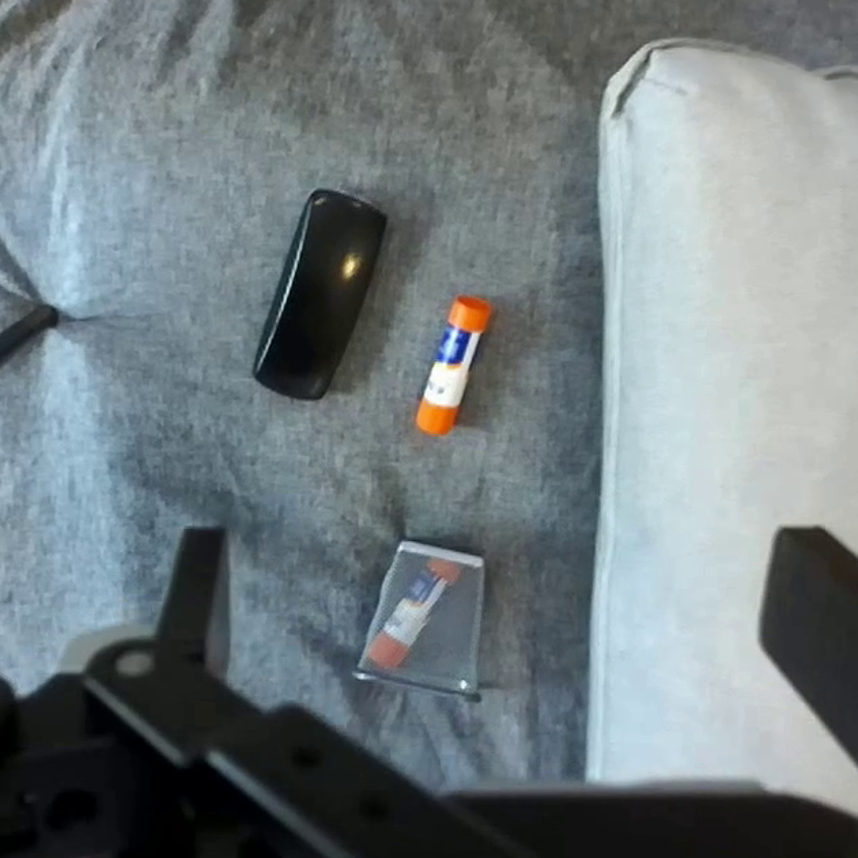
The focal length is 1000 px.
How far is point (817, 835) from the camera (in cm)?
9.1
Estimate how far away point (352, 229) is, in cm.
73.3
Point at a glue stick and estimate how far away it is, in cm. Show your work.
Pixel: (469, 314)
Edges: (430, 432), (475, 297)
Span in the image = sqrt((475 - 430)^2 + (432 - 297)^2) = 142 px
True span: about 10.7 cm
Distance = focal length * true span / span in the image = 1000 * 10.7 / 142 = 75.4 cm
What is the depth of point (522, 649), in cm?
79.8
